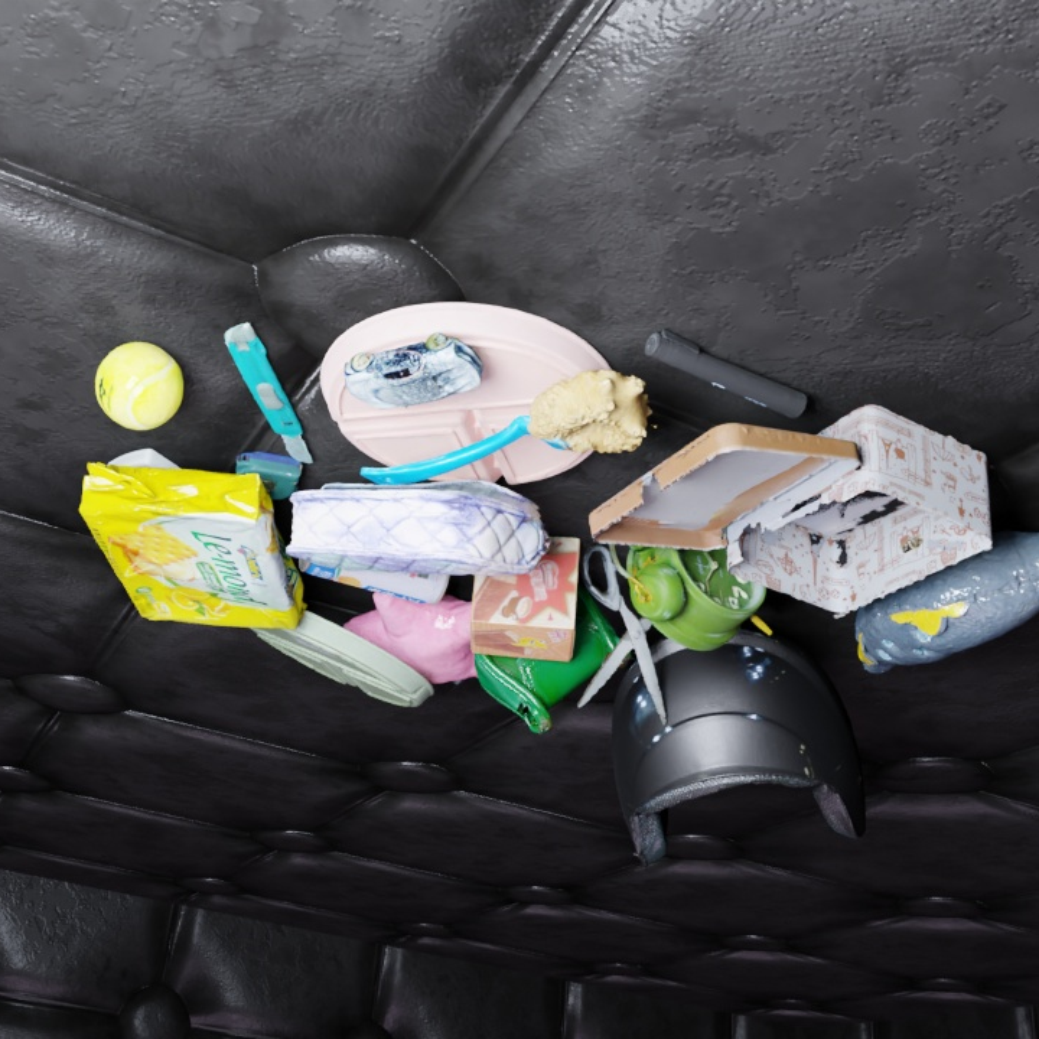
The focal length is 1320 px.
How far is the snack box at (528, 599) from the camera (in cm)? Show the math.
Edge pixels: (552, 537), (551, 660)
Actual span: about 11.4 cm
Apparent span = sqrt((552 - 551)^2 + (660 - 537)^2) = 123 px
Depth = focal length * actual span / apparent span = 1320 * 11.4 / 123 = 122.3 cm
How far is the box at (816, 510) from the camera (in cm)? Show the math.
Edge pixels: (588, 528), (988, 477)
Actual span: about 31.0 cm
Apparent span = sqrt((988 - 588)^2 + (528 - 477)^2) = 403 px
Depth = focal length * actual span / apparent span = 1320 * 31.0 / 403 = 101.5 cm
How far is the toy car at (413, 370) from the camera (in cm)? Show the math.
Edge pixels: (348, 390), (477, 355)
Actual span: about 9.5 cm
Apparent span = sqrt((477 - 348)^2 + (390 - 355)^2) = 134 px
Depth = focal length * actual span / apparent span = 1320 * 9.5 / 134 = 93.6 cm
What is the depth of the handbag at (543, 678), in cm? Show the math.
Edge pixels: (495, 701), (612, 626)
Actual span: about 13.3 cm
Apparent span = sqrt((612 - 495)^2 + (701 - 626)^2) = 139 px
Depth = focal length * actual span / apparent span = 1320 * 13.3 / 139 = 126.3 cm
